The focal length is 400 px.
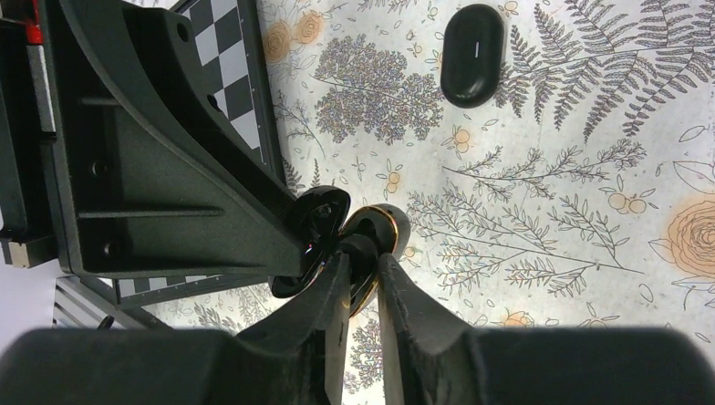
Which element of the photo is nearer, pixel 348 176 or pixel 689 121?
pixel 689 121

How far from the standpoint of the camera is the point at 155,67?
0.550 ft

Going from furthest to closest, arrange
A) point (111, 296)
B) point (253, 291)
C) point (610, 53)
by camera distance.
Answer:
point (111, 296)
point (253, 291)
point (610, 53)

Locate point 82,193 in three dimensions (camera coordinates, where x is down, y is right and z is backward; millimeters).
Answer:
(-3, -95, -137)

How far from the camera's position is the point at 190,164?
143 millimetres

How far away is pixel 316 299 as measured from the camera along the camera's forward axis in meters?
0.096

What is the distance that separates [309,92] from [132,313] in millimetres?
398

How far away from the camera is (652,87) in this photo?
22.0 centimetres

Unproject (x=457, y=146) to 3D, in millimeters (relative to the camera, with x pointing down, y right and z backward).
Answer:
(-40, 72, -282)

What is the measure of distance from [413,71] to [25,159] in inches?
9.60

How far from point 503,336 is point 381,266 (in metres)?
0.103

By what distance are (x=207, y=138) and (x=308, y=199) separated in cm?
5.3

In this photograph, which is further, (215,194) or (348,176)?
(348,176)

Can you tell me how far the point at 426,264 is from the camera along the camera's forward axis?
29.4 cm

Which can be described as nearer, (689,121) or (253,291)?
(689,121)

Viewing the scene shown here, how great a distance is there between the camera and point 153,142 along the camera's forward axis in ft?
0.465

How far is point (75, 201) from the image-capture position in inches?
5.33

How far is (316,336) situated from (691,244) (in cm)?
23.3

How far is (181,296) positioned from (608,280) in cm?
40.1

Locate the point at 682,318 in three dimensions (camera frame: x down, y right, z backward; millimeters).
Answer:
(64, 179, -209)

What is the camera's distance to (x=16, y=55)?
0.131 meters

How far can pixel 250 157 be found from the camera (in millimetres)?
168

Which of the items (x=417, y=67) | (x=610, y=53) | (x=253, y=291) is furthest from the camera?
(x=253, y=291)
